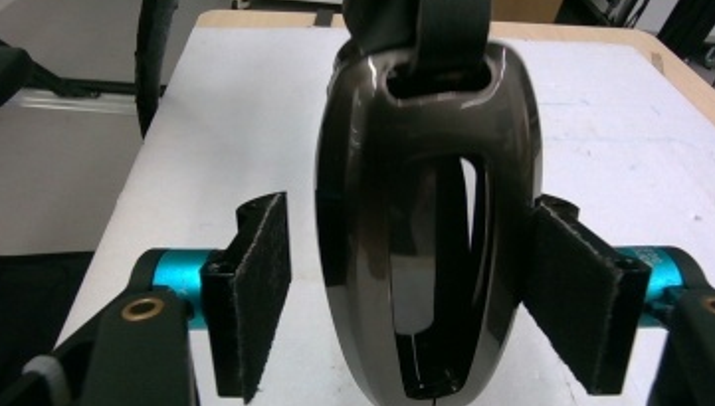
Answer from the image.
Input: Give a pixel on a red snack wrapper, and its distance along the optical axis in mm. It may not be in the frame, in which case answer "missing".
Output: missing
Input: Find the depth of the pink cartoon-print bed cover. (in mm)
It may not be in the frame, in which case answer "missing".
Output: missing
Input: Need depth of the dark glossy oval clasp from the camera. (in mm)
It may not be in the frame, in which case answer "missing".
Output: 88 mm.
Input: Find the depth of the surface at <300, 292>. (in mm)
Output: 249 mm.
